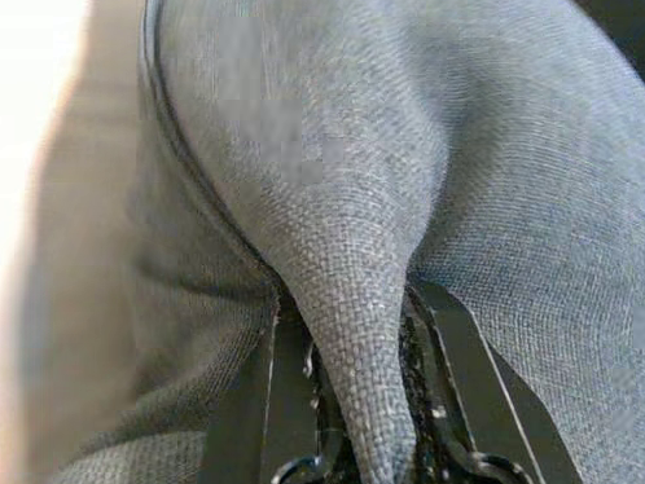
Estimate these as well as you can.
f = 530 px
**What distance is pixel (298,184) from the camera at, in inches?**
Roughly 3 in.

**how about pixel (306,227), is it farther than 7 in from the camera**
no

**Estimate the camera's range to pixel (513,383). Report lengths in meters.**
It's roughly 0.07 m from the lens.

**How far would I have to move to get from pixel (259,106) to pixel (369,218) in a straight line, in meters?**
~0.04 m

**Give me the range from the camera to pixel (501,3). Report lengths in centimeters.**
Approximately 12 cm.

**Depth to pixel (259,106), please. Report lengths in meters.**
The camera is 0.10 m from pixel (259,106).

